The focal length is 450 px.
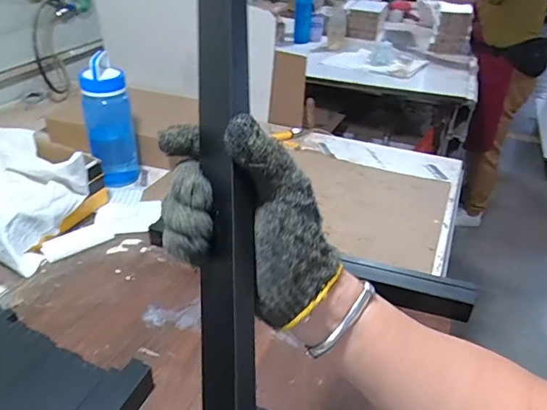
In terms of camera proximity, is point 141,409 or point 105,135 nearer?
point 141,409

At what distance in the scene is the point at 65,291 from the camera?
2.426ft

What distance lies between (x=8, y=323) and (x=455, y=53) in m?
2.240

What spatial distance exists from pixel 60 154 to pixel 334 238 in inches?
25.15

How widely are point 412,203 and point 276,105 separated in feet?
1.787

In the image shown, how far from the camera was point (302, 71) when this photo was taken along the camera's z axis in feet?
4.243

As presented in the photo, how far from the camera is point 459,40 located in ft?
7.483

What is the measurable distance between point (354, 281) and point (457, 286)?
0.492 meters

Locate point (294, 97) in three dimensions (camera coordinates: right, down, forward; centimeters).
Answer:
(6.3, -32.2, 136.9)

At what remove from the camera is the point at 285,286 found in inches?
11.12

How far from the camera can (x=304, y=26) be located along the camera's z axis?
2.350 metres

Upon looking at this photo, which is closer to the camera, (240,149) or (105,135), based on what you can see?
(240,149)

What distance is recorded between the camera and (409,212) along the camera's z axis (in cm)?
103.4

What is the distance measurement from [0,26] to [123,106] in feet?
2.095

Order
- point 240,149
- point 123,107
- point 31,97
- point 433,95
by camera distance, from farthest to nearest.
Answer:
1. point 433,95
2. point 31,97
3. point 123,107
4. point 240,149

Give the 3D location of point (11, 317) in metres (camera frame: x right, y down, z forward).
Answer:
(-0.377, 0.162, 0.640)

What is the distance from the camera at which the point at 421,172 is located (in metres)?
1.209

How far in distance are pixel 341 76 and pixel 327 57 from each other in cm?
14.4

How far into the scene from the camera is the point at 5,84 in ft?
4.306

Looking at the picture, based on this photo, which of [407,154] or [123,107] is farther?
[407,154]

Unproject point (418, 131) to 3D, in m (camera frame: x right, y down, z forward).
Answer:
(0.834, -0.424, 2.663)

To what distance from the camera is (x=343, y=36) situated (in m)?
2.329

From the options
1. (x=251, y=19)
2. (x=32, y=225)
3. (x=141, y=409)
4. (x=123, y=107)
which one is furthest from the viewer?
(x=251, y=19)
